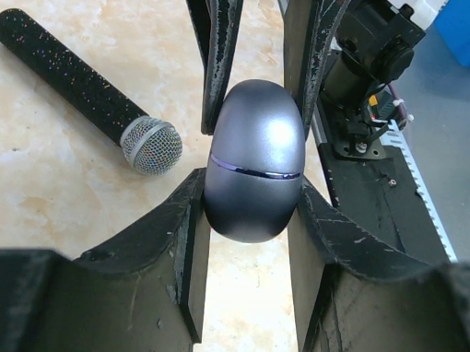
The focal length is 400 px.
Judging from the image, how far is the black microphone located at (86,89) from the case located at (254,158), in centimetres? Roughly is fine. The actual distance between the black microphone and the case is close to 30 cm.
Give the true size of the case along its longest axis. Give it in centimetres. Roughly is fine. The longest side of the case is approximately 5 cm.
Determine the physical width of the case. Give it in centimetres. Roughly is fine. Measured across, the case comes to 3 cm.
